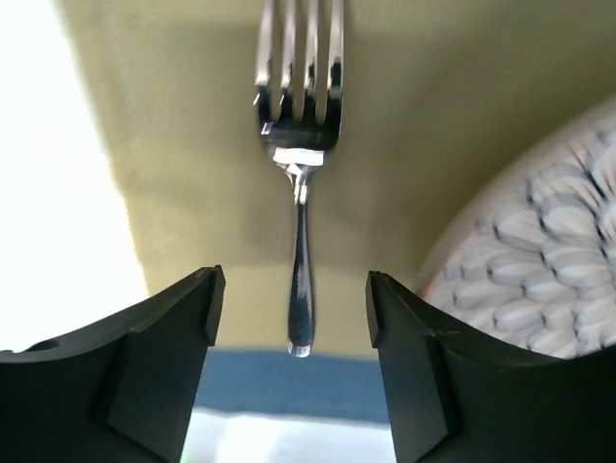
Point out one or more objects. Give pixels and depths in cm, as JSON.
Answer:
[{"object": "fork", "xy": [300, 183], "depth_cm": 15.1}]

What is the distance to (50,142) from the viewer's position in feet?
0.49

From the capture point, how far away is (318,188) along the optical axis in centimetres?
15.3

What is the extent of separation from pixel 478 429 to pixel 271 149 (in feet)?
0.35

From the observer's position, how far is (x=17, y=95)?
0.454ft

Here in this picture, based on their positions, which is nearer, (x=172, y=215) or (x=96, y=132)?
(x=96, y=132)

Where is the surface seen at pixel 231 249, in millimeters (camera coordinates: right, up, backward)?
(-36, -8, -177)

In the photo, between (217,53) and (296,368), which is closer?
(217,53)

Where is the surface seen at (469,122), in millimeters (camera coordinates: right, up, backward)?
(55, 37, -131)

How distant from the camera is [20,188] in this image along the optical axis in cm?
16.6

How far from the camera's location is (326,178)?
0.490 feet

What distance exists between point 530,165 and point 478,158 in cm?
1.8

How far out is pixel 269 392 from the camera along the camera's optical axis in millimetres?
260

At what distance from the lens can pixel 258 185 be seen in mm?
154

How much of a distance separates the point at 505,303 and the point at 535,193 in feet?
0.20

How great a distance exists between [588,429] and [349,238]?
0.13m

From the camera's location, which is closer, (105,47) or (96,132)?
(105,47)

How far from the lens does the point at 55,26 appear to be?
0.12 metres
